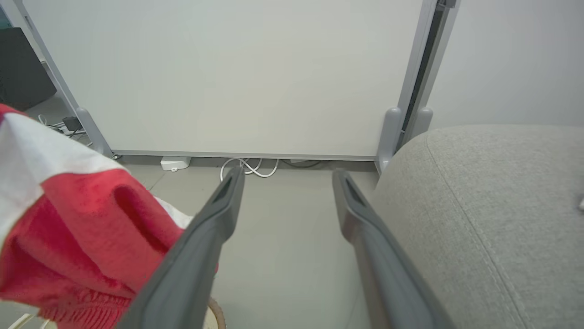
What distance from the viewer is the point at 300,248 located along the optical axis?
0.54 meters

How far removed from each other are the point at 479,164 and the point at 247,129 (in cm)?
56.1

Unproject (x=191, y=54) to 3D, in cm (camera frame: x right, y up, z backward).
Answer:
(-24.7, 27.2, -55.2)

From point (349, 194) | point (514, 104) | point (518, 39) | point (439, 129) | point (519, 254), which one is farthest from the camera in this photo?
point (514, 104)

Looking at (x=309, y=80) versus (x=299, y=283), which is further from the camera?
(x=309, y=80)

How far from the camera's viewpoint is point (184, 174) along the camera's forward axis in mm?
784

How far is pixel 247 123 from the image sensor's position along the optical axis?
0.66 meters

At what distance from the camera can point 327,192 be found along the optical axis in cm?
68.5

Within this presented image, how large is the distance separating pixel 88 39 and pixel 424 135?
2.639 ft

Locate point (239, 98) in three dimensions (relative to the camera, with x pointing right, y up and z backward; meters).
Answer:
(-0.138, 0.177, -0.612)

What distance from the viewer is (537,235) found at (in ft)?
0.52

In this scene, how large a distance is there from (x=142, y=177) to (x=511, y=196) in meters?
0.93

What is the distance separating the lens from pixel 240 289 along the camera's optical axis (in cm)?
47.2

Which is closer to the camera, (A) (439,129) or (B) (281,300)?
(A) (439,129)

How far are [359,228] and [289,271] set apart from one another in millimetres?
479

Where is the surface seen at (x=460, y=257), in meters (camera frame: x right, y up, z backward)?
(0.143, -0.078, -0.181)

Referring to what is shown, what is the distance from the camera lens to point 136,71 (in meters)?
0.59

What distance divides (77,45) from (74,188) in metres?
0.72

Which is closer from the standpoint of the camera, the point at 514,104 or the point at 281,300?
the point at 281,300

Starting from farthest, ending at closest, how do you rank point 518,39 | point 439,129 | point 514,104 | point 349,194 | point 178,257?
point 514,104
point 518,39
point 439,129
point 349,194
point 178,257

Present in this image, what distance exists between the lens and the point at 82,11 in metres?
0.51

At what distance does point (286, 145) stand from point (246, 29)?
323 millimetres

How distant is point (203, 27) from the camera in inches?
20.13
